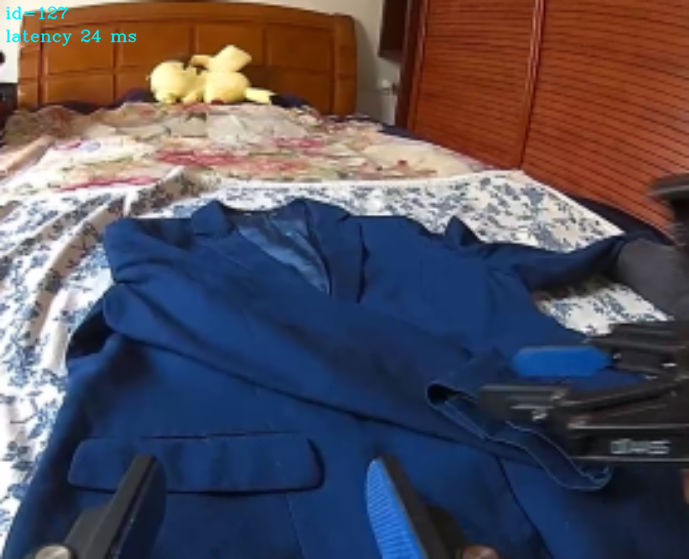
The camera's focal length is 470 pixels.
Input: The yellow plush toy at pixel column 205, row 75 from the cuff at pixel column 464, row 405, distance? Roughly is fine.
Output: approx. 173 cm
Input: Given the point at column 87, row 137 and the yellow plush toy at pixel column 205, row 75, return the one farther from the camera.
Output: the yellow plush toy at pixel column 205, row 75
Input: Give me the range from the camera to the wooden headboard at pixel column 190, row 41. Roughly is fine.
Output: approx. 170 cm
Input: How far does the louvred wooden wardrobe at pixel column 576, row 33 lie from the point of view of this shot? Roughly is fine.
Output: approx. 101 cm
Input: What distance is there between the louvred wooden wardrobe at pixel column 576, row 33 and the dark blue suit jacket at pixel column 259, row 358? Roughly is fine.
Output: approx. 122 cm
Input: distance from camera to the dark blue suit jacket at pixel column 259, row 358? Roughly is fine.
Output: approx. 31 cm
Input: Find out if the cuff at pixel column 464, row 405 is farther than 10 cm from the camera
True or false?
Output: true
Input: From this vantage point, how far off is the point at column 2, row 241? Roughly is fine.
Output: approx. 50 cm
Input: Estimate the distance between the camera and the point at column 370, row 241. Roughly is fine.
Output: approx. 60 cm
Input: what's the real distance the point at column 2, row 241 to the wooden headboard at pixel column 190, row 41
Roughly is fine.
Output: approx. 154 cm
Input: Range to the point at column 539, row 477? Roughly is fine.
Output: approx. 24 cm
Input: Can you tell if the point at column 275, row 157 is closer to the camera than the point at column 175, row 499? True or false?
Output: false
